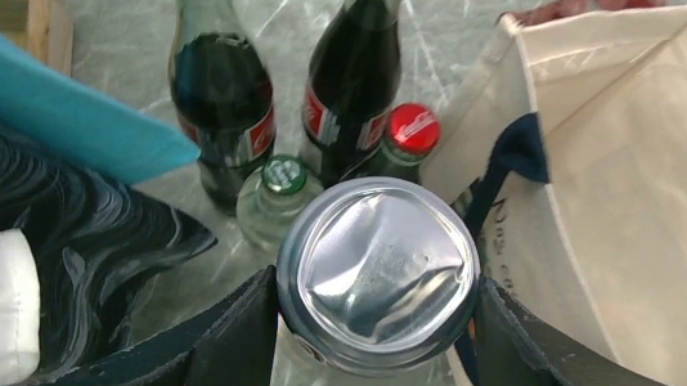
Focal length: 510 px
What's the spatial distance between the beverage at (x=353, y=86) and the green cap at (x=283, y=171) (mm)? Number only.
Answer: 67
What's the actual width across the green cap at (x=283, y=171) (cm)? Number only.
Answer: 2.6
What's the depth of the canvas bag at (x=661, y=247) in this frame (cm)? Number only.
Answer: 38.9
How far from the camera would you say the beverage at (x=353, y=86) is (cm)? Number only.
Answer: 30.6
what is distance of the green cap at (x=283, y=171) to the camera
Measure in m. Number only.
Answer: 0.308
